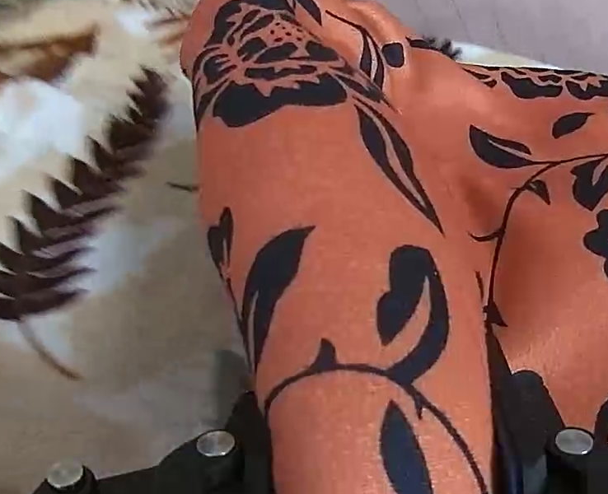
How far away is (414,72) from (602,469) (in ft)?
0.543

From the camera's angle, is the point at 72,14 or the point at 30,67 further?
the point at 72,14

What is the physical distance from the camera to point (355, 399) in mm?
77

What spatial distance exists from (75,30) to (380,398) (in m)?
0.404

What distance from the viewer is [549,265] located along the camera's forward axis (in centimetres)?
13.3

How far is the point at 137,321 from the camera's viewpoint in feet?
0.802

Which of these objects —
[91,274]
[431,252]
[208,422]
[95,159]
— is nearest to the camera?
[431,252]

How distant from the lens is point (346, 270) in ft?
0.292

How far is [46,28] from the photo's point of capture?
0.354 meters

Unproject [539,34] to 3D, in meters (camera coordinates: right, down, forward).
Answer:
(0.251, -0.232, 0.471)

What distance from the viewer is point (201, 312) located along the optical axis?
25.9cm

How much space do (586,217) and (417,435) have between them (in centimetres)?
10.6

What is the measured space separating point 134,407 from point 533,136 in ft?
0.684

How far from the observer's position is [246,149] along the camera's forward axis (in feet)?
0.374

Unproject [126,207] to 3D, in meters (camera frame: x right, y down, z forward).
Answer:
(-0.105, -0.021, 0.283)

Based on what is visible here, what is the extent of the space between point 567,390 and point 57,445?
203 millimetres

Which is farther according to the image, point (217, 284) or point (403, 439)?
point (217, 284)

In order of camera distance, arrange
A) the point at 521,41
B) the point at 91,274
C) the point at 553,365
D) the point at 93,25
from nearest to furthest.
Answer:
the point at 553,365, the point at 91,274, the point at 93,25, the point at 521,41

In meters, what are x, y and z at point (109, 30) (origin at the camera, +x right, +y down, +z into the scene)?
(-0.165, -0.172, 0.366)

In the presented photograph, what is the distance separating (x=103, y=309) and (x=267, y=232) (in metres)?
0.175

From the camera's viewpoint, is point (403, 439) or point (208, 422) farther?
point (208, 422)

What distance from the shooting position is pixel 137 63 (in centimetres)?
34.4

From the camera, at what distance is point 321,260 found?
0.091m
